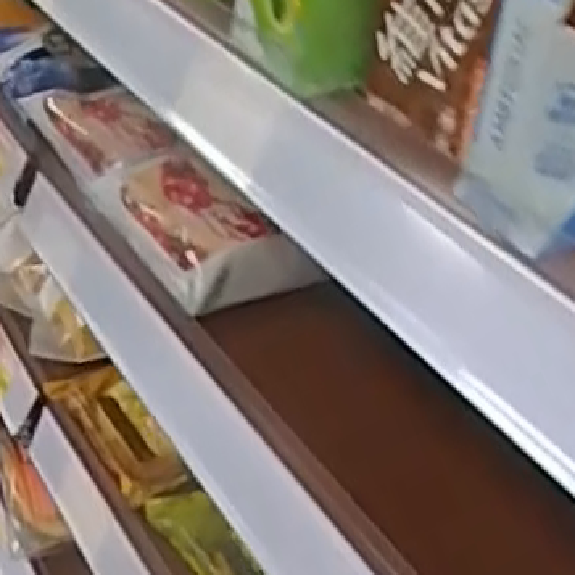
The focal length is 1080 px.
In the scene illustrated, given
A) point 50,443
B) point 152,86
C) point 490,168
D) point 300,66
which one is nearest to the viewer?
point 490,168

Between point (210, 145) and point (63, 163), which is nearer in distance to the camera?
point (210, 145)

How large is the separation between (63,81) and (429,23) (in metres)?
0.46

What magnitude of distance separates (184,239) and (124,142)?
5.84 inches

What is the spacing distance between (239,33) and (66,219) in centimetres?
27.4

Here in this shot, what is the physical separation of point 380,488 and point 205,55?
0.22 metres

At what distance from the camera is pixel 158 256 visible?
598 mm

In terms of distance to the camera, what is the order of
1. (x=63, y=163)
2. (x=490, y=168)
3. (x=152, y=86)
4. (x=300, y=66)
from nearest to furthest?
(x=490, y=168) < (x=300, y=66) < (x=152, y=86) < (x=63, y=163)

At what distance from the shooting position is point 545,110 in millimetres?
307

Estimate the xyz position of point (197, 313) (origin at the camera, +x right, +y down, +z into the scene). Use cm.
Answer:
(-5.0, 1.4, 59.1)

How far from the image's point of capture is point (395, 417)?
1.728 ft

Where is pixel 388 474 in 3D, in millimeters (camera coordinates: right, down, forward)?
(48, 89, 526)

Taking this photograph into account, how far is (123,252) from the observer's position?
633mm

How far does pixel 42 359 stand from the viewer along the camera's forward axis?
0.85 metres

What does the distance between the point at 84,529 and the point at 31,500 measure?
12.27 inches

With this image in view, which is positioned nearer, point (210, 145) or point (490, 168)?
point (490, 168)

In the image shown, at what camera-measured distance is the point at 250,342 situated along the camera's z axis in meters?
0.60

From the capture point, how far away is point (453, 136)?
0.38m

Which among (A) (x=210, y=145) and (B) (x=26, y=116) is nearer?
(A) (x=210, y=145)

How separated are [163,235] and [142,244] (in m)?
0.02

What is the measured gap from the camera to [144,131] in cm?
70.3

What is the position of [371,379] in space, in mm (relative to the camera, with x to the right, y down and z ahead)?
(42, 46, 545)

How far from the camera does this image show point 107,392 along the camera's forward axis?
799 millimetres
